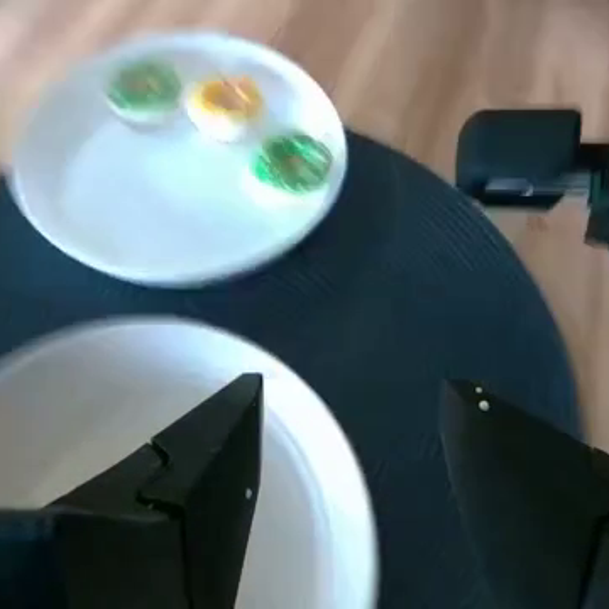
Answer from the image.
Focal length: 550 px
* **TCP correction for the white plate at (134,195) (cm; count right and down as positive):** (-12.0, -0.7)
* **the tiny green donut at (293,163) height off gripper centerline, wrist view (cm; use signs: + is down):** -2.5
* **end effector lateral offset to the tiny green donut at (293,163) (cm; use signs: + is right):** -2.3
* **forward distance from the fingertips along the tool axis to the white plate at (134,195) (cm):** 23.9
